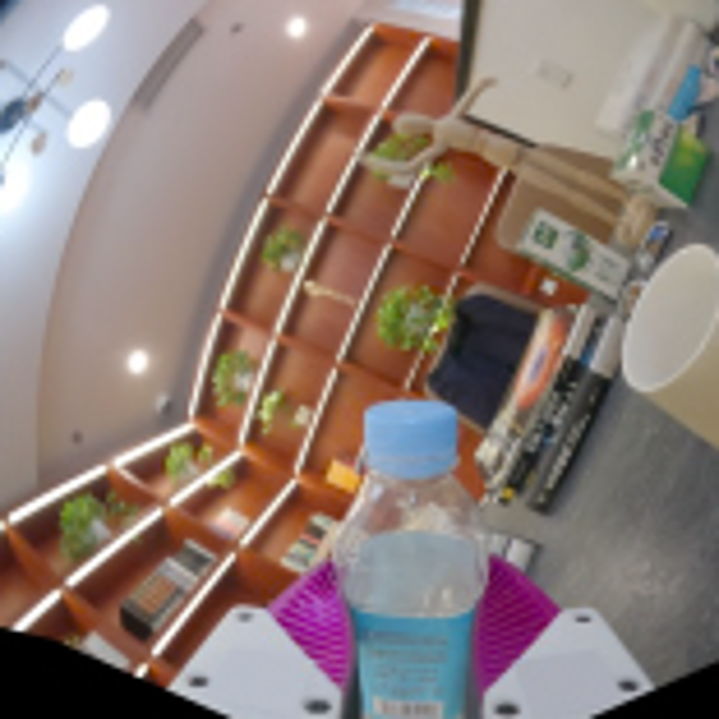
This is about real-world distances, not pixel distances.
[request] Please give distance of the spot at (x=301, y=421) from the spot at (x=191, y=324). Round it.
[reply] approximately 1.0m
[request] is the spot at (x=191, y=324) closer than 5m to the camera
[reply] yes
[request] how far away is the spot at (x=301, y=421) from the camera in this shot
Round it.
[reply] approximately 2.6m
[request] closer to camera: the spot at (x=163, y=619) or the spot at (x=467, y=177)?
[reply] the spot at (x=163, y=619)
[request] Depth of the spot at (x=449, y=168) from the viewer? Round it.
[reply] approximately 2.3m
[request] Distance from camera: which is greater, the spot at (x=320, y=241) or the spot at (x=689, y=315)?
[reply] the spot at (x=320, y=241)
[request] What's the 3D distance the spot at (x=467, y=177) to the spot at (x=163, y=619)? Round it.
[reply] approximately 2.9m
